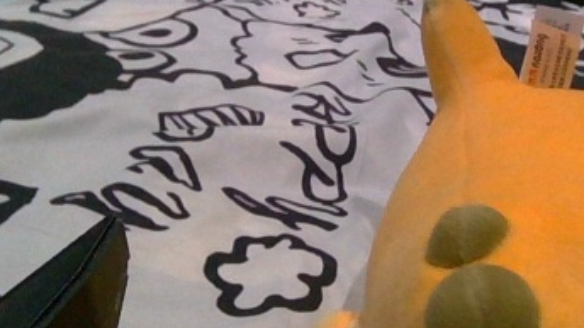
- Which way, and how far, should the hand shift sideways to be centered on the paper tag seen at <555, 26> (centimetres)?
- right by 7.8 cm
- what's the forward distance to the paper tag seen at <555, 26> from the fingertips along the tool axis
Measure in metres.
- 0.176 m
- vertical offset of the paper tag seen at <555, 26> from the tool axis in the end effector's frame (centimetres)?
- down by 4.5 cm
